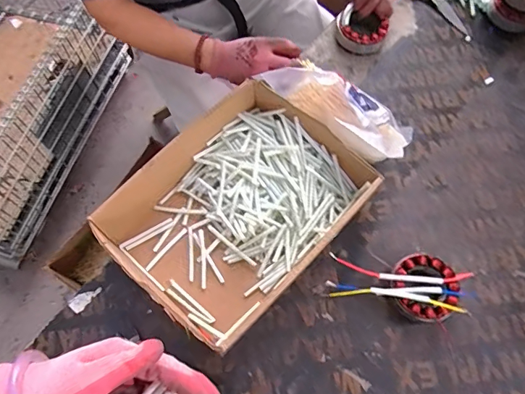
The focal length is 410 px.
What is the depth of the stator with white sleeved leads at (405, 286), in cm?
56.5
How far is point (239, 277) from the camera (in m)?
0.534
